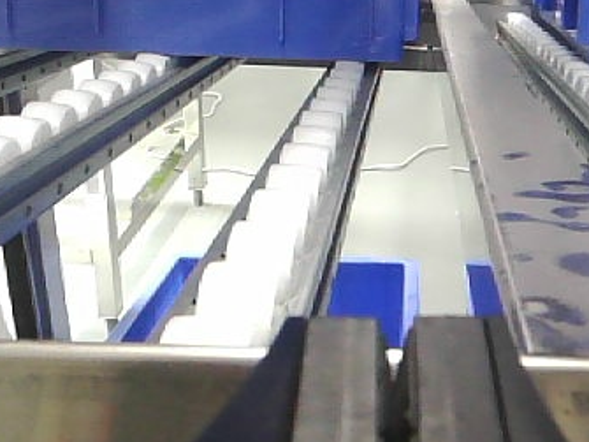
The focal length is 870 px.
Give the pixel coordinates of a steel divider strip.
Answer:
[559,198]

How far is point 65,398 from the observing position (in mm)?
166

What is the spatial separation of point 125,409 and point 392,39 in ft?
1.614

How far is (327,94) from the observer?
554 mm

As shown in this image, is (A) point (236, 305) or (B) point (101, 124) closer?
(A) point (236, 305)

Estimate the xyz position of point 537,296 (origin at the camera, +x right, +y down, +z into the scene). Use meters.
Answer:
(0.066, 0.021, 0.234)

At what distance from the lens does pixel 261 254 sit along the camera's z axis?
11.59 inches

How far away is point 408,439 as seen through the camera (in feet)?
0.307

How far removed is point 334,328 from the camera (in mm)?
111

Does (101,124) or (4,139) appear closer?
(4,139)

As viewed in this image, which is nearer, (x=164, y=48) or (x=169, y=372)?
(x=169, y=372)

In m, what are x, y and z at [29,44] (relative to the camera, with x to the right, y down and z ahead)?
(-0.191, -0.128, 0.641)

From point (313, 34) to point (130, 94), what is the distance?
0.145m

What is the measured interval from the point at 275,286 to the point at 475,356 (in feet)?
0.566

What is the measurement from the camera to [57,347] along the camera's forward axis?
0.166m

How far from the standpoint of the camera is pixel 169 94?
24.82 inches

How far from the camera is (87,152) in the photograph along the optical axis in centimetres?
48.9

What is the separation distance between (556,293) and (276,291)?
85mm
